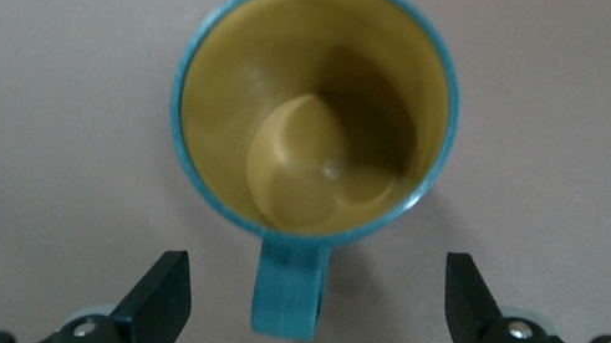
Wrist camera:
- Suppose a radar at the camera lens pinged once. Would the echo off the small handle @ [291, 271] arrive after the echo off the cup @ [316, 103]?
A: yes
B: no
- B
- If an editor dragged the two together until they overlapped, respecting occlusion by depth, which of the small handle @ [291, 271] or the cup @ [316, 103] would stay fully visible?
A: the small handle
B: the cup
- A
